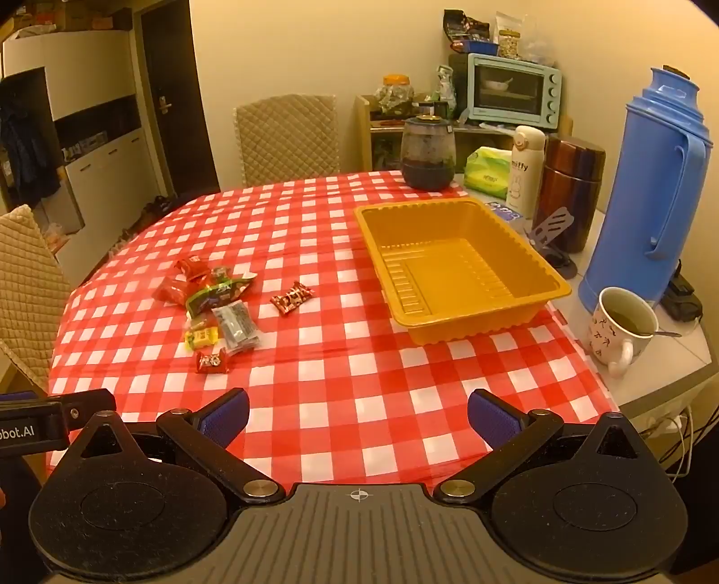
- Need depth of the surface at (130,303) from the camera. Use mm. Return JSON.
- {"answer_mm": 468}
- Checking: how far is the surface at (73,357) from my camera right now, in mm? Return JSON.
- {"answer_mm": 378}
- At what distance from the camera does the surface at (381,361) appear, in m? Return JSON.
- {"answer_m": 0.358}
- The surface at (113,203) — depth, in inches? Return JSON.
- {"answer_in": 82.5}
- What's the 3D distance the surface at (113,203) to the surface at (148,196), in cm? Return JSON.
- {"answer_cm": 57.2}
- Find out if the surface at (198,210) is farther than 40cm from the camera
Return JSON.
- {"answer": true}
